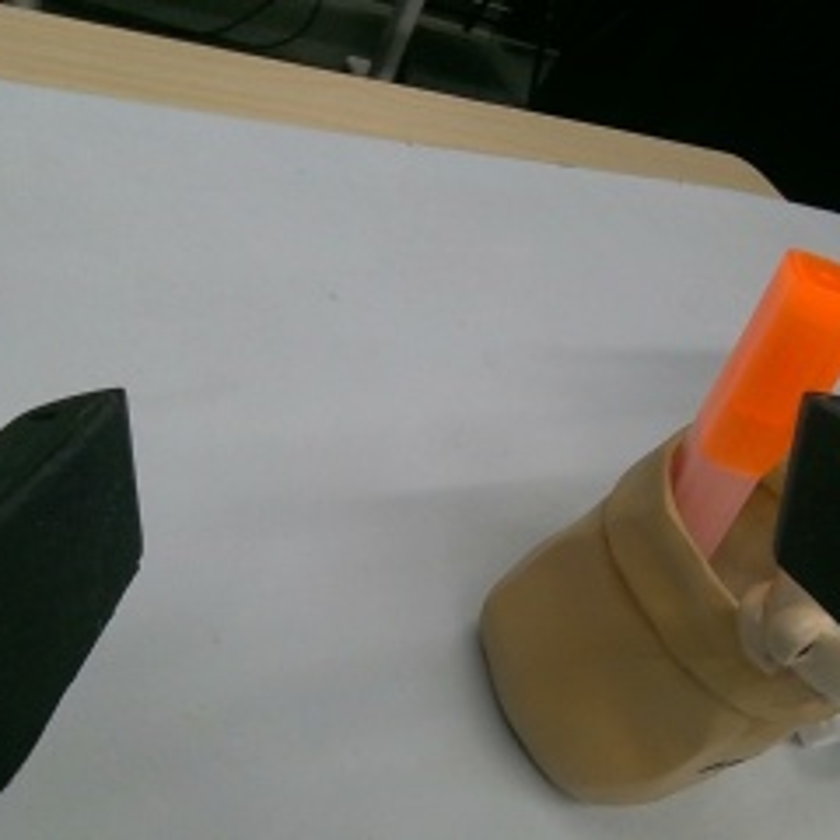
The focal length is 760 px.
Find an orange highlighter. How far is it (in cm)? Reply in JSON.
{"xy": [792, 351], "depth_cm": 13.8}
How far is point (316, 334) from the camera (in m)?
0.266
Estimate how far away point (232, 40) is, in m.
1.676
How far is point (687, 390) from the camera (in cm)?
33.9
